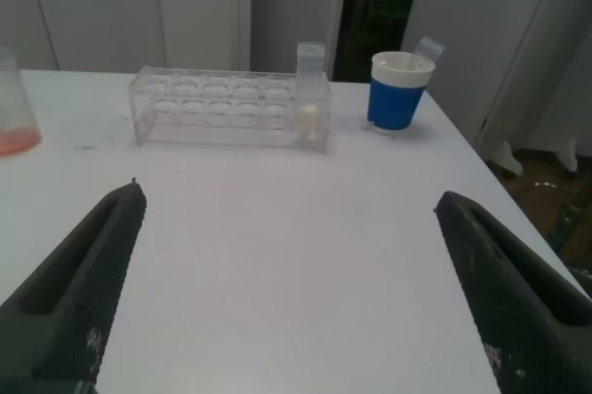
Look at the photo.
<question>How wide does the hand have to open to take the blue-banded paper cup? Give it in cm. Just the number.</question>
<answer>6.3</answer>
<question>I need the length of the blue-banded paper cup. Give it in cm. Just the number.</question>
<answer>10.2</answer>
